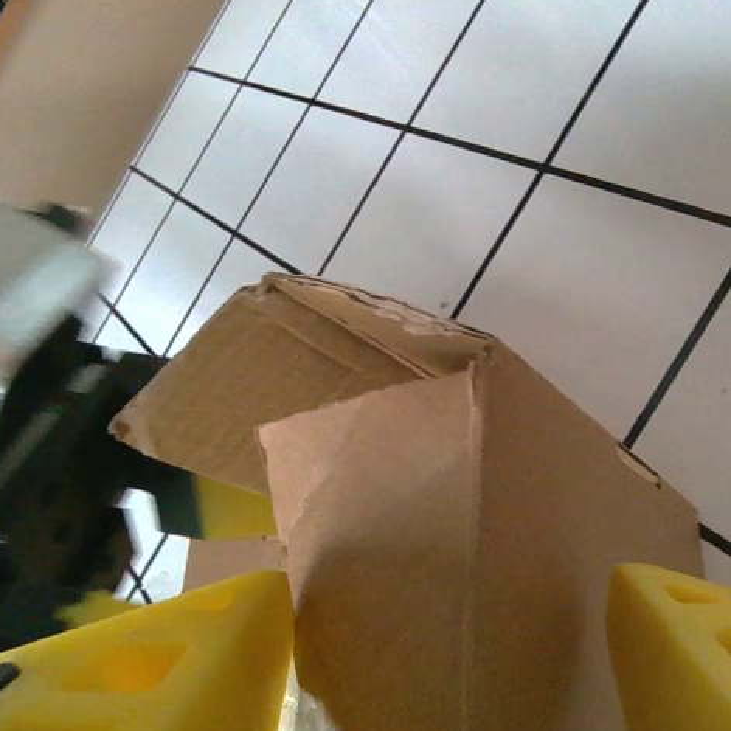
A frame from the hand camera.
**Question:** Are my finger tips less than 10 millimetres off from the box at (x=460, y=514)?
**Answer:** Nope.

